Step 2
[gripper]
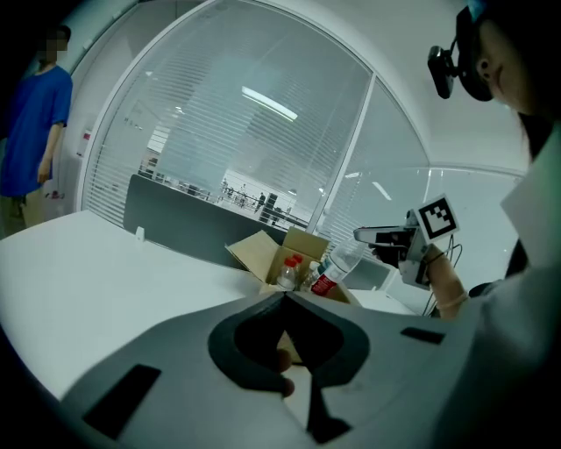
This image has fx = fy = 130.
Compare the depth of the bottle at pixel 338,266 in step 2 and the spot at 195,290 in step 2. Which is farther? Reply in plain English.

Of the two, the bottle at pixel 338,266 in step 2 and the spot at 195,290 in step 2, the farther is the spot at 195,290 in step 2.

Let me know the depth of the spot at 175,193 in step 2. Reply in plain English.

The camera is separated from the spot at 175,193 in step 2 by 42.0 cm.

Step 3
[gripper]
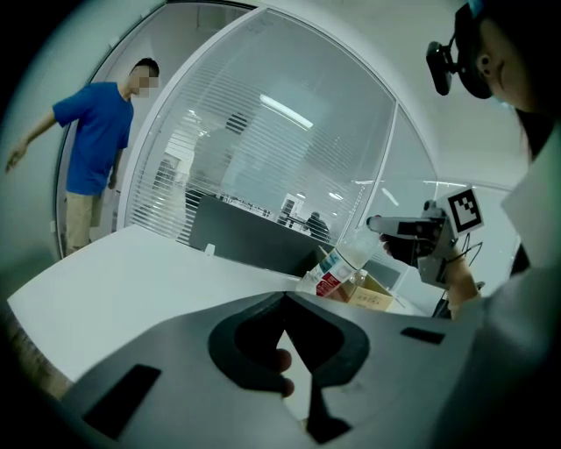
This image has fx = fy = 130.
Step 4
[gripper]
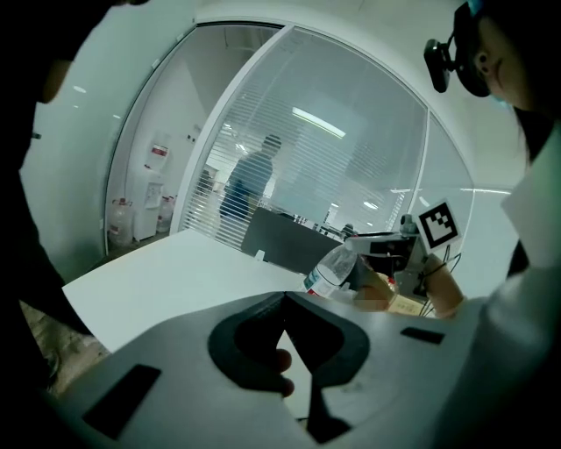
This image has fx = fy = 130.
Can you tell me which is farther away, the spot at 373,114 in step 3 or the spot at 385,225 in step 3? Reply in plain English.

Between the spot at 373,114 in step 3 and the spot at 385,225 in step 3, the greater distance from the camera belongs to the spot at 373,114 in step 3.

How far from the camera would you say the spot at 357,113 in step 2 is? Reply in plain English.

The distance from the camera to the spot at 357,113 in step 2 is 60.8 cm.

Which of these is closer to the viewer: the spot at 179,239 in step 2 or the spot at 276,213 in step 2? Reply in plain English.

Of the spot at 179,239 in step 2 and the spot at 276,213 in step 2, the camera is closer to the spot at 179,239 in step 2.

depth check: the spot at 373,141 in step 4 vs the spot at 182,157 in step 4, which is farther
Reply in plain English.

Between the spot at 373,141 in step 4 and the spot at 182,157 in step 4, the more distant from the lens is the spot at 182,157 in step 4.

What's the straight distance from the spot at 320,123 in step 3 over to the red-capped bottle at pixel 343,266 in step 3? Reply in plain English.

The spot at 320,123 in step 3 and the red-capped bottle at pixel 343,266 in step 3 are 73.8 cm apart.

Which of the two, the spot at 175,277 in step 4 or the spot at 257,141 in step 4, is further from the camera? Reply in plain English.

Comparing the spot at 257,141 in step 4 and the spot at 175,277 in step 4, the more distant object is the spot at 257,141 in step 4.

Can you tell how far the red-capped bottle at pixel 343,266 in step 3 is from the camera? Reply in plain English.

The red-capped bottle at pixel 343,266 in step 3 appears at a camera distance of 21.5 cm.

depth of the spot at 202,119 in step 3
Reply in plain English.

The spot at 202,119 in step 3 lies at roughly 45.2 cm from the camera.

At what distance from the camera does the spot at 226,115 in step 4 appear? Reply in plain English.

The distance from the camera to the spot at 226,115 in step 4 is 55.4 cm.

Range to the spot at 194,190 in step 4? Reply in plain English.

The distance from the camera to the spot at 194,190 in step 4 comes out to 61.9 cm.

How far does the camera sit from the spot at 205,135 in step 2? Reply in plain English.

In camera coordinates, the spot at 205,135 in step 2 has a depth of 45.4 cm.

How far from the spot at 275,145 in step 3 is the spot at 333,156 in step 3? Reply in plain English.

The actual distance between the spot at 333,156 in step 3 and the spot at 275,145 in step 3 is close to 32.5 cm.

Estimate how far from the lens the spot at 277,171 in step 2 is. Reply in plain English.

Relative to the camera, the spot at 277,171 in step 2 sits at a depth of 58.6 cm.

